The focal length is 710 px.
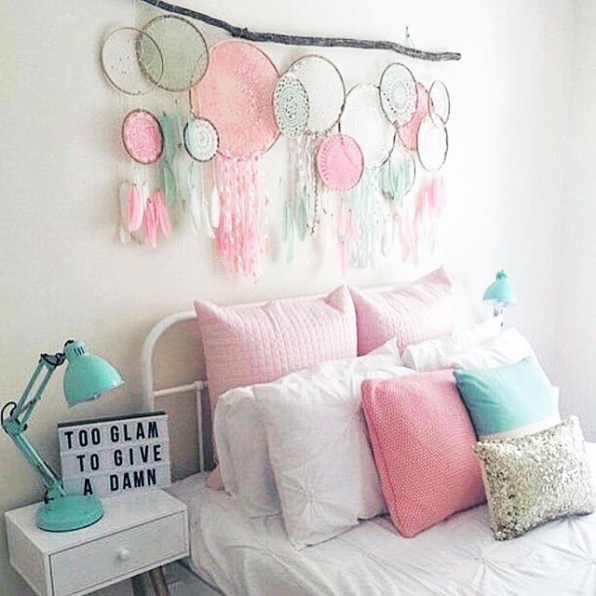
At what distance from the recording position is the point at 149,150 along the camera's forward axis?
1949 mm

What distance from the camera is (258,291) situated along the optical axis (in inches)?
87.8

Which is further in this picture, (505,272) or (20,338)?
(505,272)

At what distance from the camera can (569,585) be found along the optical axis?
4.91 ft

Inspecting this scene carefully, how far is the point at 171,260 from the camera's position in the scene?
2033 millimetres

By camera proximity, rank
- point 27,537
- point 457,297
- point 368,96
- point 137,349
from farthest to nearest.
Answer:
point 457,297 → point 368,96 → point 137,349 → point 27,537

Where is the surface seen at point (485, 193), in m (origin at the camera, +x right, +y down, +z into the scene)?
(0.78, -0.43, 2.94)

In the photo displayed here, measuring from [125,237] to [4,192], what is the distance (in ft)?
1.09

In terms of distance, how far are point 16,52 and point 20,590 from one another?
1.37 metres

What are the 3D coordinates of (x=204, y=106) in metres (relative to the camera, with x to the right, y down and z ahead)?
(-0.27, -0.55, 2.03)

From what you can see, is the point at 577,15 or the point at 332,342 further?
the point at 577,15

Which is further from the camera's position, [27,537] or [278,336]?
[278,336]

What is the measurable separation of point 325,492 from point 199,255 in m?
0.79

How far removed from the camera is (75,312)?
188 centimetres

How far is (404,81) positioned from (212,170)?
2.84 feet

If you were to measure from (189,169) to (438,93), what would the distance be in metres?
1.12

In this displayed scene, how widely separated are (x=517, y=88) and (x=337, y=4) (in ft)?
3.43

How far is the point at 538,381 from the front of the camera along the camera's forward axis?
2064 mm

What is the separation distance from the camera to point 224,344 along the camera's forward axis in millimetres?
1956

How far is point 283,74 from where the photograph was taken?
220cm

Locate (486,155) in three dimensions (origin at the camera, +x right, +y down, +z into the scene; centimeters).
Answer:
(78, -59, 292)

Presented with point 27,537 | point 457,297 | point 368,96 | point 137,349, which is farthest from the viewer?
point 457,297

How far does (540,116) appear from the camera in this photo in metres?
3.13
